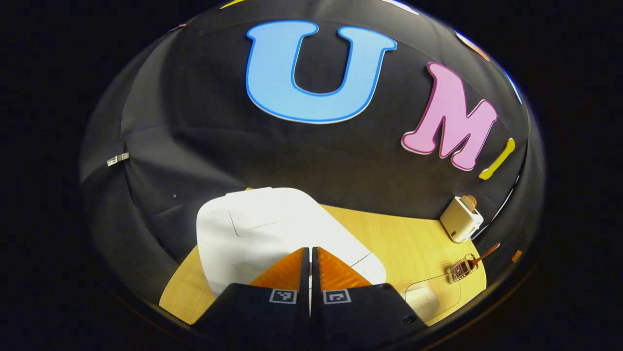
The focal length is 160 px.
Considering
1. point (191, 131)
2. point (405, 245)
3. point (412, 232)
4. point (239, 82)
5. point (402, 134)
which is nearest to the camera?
point (239, 82)

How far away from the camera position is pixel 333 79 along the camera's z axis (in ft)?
0.843

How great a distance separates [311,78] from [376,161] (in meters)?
0.286

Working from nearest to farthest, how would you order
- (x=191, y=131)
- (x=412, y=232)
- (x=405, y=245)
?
(x=191, y=131), (x=405, y=245), (x=412, y=232)

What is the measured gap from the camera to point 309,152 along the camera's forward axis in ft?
1.302

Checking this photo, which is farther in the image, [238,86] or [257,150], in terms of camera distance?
[257,150]

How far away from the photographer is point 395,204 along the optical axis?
0.511 meters

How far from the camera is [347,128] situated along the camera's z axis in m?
0.336

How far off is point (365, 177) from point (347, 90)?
0.903ft

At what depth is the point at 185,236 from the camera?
468mm

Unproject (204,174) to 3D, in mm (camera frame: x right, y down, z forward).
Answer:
(-392, -20, 479)

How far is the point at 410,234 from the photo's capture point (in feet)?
1.585

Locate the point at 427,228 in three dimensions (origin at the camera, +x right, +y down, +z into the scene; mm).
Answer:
(519, 249, 521)

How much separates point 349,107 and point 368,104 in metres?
0.045

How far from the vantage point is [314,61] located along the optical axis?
23.1cm

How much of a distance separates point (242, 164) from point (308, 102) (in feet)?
0.948

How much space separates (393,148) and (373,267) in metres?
0.320

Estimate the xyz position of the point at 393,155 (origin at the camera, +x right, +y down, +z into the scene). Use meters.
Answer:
(0.218, -0.072, 0.371)

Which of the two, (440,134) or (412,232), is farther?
(412,232)

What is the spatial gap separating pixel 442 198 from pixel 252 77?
777 mm

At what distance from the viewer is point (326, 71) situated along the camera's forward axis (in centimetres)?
24.6

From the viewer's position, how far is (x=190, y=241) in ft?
1.614

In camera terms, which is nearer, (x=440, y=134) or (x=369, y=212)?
(x=440, y=134)
